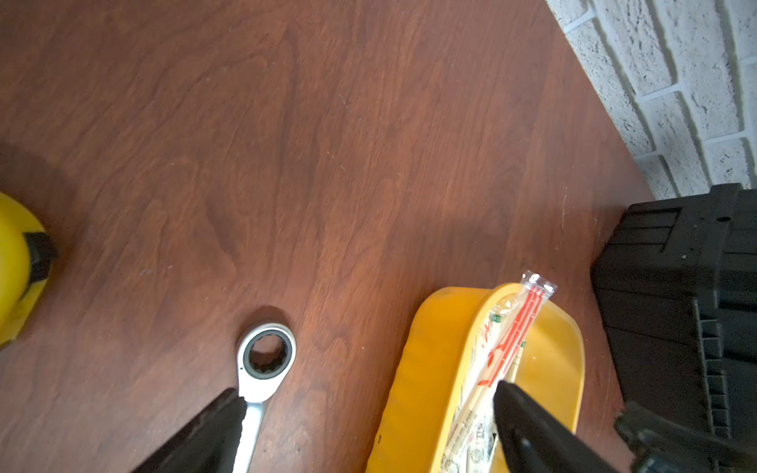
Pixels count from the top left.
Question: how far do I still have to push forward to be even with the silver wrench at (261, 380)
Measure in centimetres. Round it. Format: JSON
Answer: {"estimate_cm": 3}

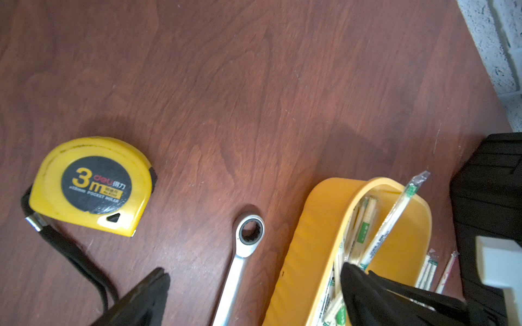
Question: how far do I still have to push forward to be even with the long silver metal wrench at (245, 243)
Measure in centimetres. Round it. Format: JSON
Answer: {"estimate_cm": 6}

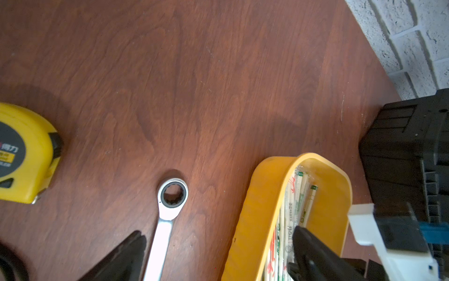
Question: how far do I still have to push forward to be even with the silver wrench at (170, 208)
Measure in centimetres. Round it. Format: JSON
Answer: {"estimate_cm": 5}

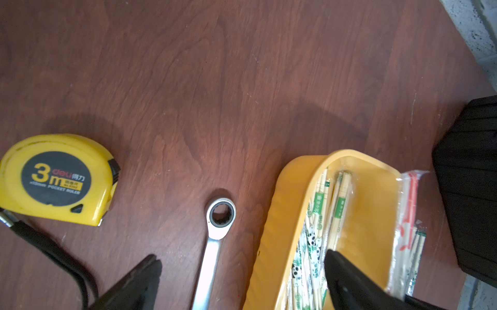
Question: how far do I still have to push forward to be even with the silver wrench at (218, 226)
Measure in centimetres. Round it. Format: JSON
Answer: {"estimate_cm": 6}

